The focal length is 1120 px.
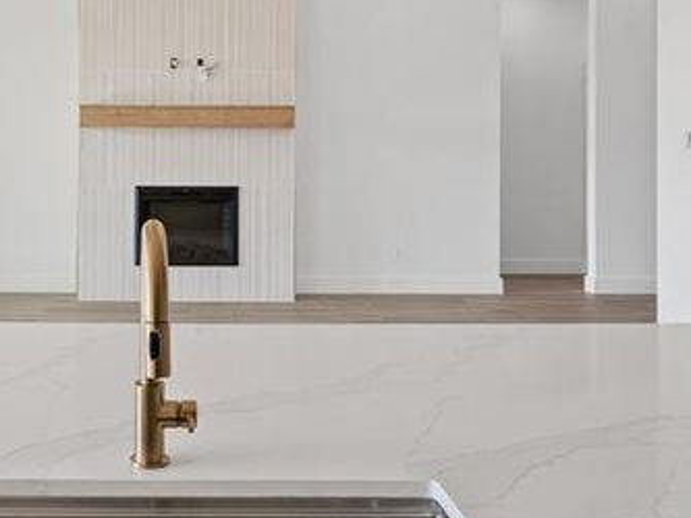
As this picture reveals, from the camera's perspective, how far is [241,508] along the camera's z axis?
1245 mm

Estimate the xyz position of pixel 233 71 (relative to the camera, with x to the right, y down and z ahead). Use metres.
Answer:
(-0.73, -1.23, 7.25)

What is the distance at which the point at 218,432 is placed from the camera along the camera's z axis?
1.43 metres

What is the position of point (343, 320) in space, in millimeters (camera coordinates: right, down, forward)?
(-29, 355, 6892)

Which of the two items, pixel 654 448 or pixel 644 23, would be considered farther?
pixel 644 23

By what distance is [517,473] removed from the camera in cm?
132

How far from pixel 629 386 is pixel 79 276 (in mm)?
5950

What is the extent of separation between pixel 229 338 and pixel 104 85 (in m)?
5.41

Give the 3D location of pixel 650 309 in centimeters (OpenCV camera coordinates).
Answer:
(188, 29, 751)

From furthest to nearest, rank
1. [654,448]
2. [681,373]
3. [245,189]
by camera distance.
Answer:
[245,189]
[681,373]
[654,448]

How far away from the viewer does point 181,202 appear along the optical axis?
736cm

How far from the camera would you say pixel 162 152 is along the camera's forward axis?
7226 millimetres

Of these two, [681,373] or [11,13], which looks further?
[11,13]

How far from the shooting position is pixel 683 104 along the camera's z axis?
20.4ft

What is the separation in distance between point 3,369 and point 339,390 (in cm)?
51

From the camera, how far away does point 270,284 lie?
295 inches

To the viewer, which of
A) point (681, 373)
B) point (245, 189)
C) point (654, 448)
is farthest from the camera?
point (245, 189)

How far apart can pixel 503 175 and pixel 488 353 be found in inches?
290

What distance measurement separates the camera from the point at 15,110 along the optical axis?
7.61 meters

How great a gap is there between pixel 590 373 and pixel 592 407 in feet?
0.67

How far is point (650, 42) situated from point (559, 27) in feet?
4.09

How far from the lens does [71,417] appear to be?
1460 millimetres
